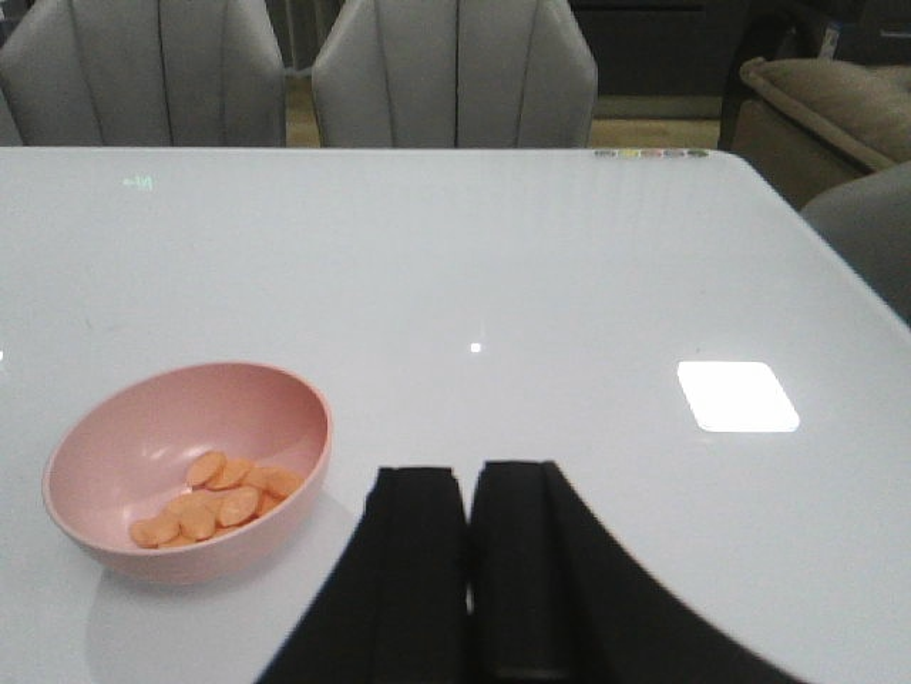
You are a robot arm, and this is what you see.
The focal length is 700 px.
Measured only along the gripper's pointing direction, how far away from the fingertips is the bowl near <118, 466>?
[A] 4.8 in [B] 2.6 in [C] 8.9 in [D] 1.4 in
[C] 8.9 in
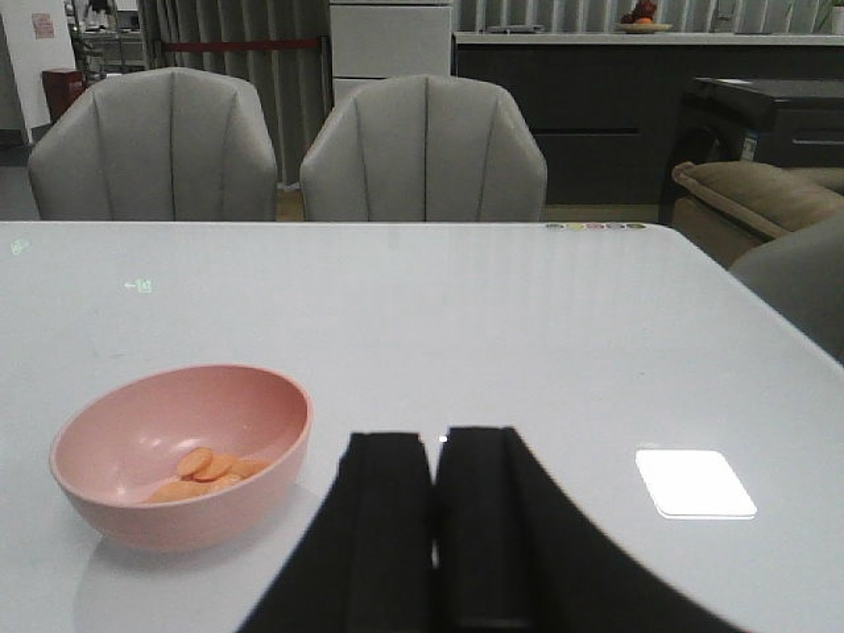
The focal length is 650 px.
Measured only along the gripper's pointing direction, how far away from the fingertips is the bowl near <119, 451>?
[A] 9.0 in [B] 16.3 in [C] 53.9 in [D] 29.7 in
[A] 9.0 in
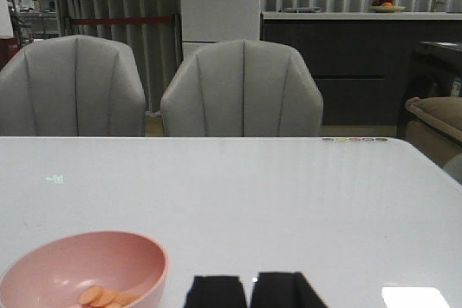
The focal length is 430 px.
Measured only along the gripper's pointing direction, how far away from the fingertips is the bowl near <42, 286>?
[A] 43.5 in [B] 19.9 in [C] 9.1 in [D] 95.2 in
[C] 9.1 in
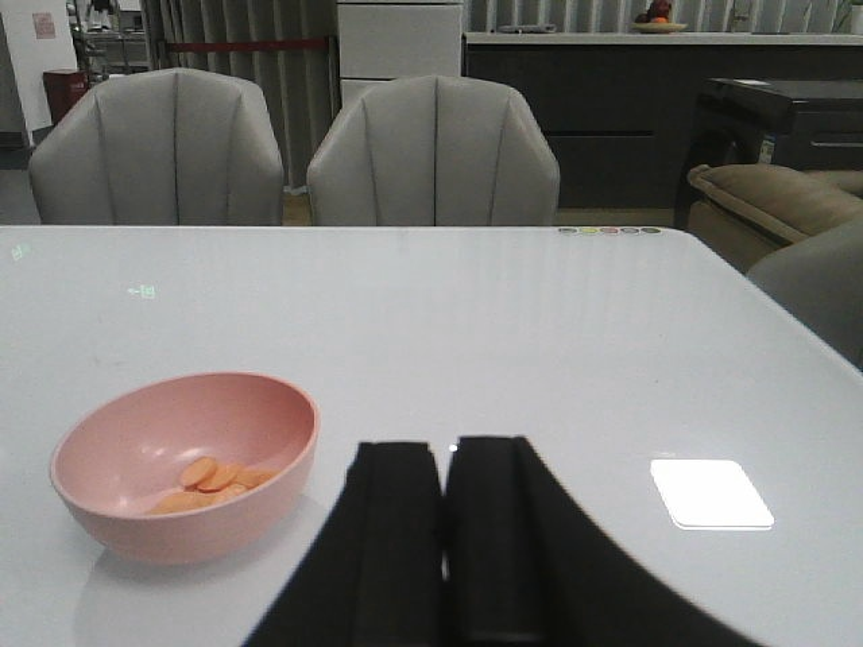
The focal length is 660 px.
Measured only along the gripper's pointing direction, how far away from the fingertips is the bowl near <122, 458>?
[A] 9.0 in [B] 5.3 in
[A] 9.0 in
